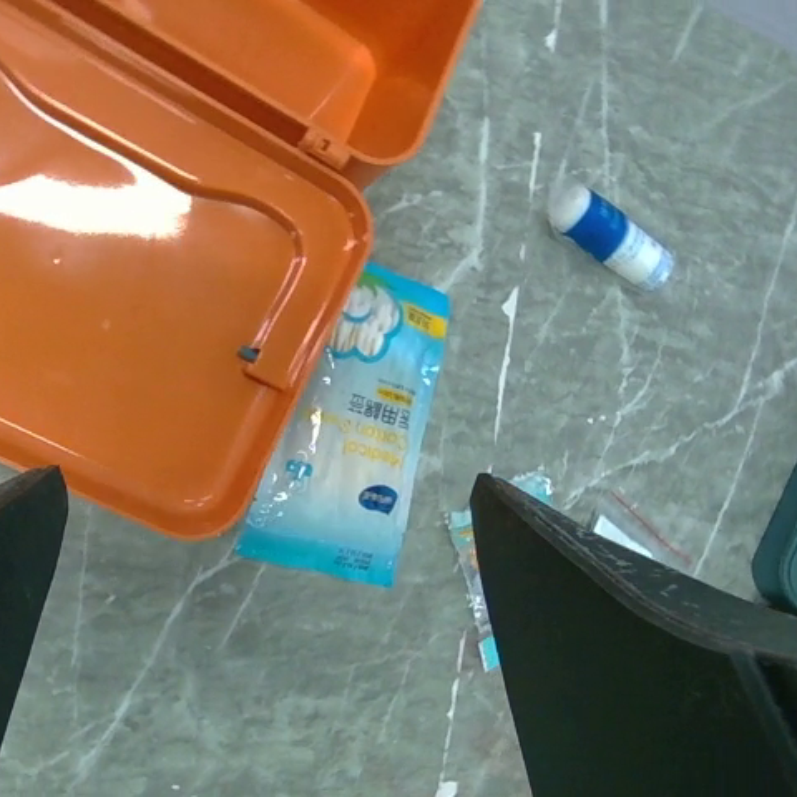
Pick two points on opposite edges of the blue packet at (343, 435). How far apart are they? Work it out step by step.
Actual size: about 17.5 cm
Edge pixels: (314, 570), (381, 267)
Apparent size = sqrt((381 - 314)^2 + (570 - 267)^2) = 310 px
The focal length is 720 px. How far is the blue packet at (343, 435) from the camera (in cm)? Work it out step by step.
Depth = focal length * actual size / apparent size = 720 * 17.5 / 310 = 40.6 cm
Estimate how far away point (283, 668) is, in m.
0.378
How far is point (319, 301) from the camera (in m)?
0.299
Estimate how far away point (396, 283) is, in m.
0.416
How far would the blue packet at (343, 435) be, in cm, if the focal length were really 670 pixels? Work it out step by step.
Depth = focal length * actual size / apparent size = 670 * 17.5 / 310 = 37.8 cm
